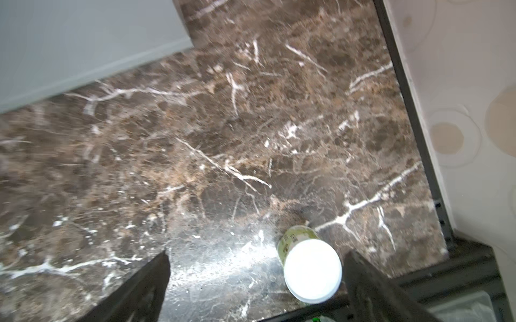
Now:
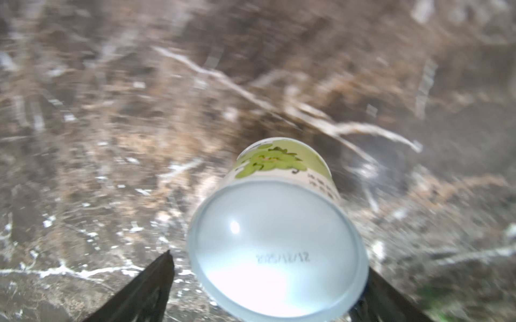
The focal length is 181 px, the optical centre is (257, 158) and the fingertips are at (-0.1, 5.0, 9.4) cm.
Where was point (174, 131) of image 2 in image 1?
[174, 171]
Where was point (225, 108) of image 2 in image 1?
[200, 164]
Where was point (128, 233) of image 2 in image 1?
[122, 230]
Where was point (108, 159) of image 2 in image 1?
[131, 181]
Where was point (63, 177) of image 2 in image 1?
[93, 190]
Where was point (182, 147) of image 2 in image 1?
[175, 179]
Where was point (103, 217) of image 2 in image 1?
[109, 217]
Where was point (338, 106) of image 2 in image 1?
[242, 168]
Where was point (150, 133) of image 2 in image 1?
[161, 170]
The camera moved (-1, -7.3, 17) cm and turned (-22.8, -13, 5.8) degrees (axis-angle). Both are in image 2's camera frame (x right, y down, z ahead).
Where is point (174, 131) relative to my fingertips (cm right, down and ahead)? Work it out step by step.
Same point in image 1: (174, 171)
Lens distortion: small
Without the rotation = (174, 171) rotated by (22.8, 13, -5.8) degrees = (216, 105)
Disparity in x = 216 - 174 = 42 px
Pixels from centre = 216 - 257 = -41 px
Depth = (focal length · move right - pixels from centre · move ahead) / disparity = (181 · (-1) - (-41) · 17) / 42 = (-181 - (-697)) / 42 = 516 / 42 = 12.3 cm
Right of the camera = (x - centre x) · depth / focal length = (174 - 257) · 12.3 / 181 = -5.6 cm
Down from the camera = (y - centre y) · depth / focal length = (131 - 158) · 12.3 / 181 = -1.8 cm
Offset = (right, down, depth) - fingertips = (-5.6, -1.8, 12.3) - (-0.1, 5.0, 9.4) = (-5.5, -6.8, 2.9) cm
Would closing now pinch that exact spot? no
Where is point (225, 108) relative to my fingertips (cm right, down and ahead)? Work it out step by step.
Same point in image 1: (200, 164)
Lens distortion: small, but non-square pixels can throw off triangulation
Depth by eye ≈ 12.0 cm
Right of the camera = (x - centre x) · depth / focal length = (225 - 257) · 12.0 / 181 = -2.1 cm
Down from the camera = (y - centre y) · depth / focal length = (108 - 158) · 12.0 / 181 = -3.3 cm
Offset = (right, down, depth) - fingertips = (-2.1, -3.3, 12.0) - (-0.1, 5.0, 9.4) = (-2.0, -8.3, 2.6) cm
Would closing now pinch that exact spot? no
